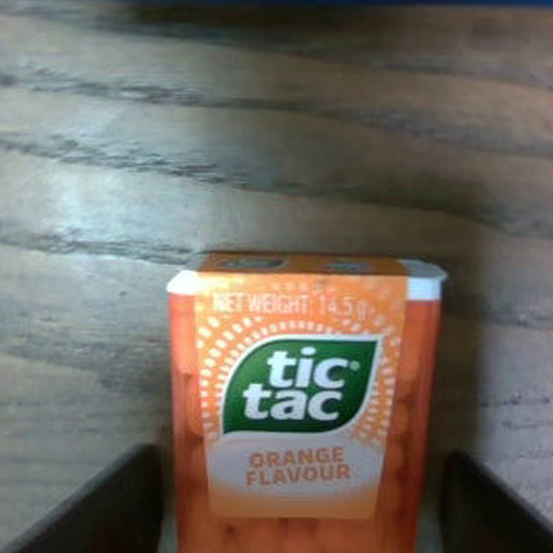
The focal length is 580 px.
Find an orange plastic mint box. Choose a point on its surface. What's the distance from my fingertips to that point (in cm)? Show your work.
Where the fingertips would meet: at (291, 485), depth: about 9.6 cm
Orange plastic mint box: at (304, 329), depth: about 8.0 cm
Forward = object depth - fingertip depth = 8.0 - 9.6 = -1.6 cm
Right of the fingertips: about 0.2 cm
Down from the fingertips: about -2.8 cm
Total distance = sqrt(forward^2 + right^2 + down^2) = sqrt((-1.6)^2 + 0.2^2 + (-2.8)^2) = 3.2 cm
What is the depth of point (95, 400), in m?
0.10
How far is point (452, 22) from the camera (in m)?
0.09
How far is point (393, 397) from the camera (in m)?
0.08
